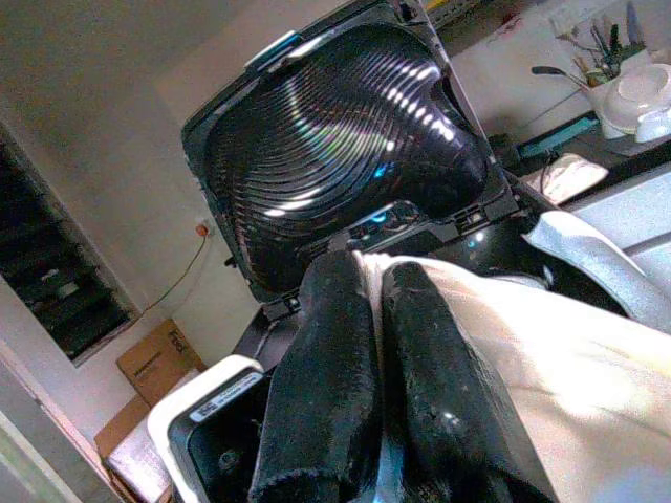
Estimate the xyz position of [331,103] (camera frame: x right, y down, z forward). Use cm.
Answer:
(0.0, -22.9, 68.0)

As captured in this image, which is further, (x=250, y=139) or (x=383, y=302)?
(x=250, y=139)

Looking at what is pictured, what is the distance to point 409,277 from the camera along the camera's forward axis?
85 millimetres

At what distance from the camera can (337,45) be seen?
2.247 feet

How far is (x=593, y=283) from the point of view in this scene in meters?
0.45

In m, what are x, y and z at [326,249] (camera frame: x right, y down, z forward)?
(-0.009, 0.008, 0.717)

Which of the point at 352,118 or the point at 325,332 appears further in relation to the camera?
the point at 352,118

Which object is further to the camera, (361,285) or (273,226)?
(273,226)

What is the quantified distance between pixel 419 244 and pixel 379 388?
606mm

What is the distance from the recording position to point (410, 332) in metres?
0.07

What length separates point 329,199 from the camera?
2.272 ft

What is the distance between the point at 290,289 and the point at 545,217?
431 mm

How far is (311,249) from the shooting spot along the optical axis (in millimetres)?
724

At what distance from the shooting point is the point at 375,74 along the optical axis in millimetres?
657

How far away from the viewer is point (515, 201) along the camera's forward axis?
0.59m

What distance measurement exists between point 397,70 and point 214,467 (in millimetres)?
624

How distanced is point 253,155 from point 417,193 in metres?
0.30

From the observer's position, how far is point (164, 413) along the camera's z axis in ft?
0.48

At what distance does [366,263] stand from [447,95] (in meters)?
0.62

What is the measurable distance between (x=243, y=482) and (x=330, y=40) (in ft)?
2.24

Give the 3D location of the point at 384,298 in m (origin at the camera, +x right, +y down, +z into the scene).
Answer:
(0.010, 0.010, 0.082)
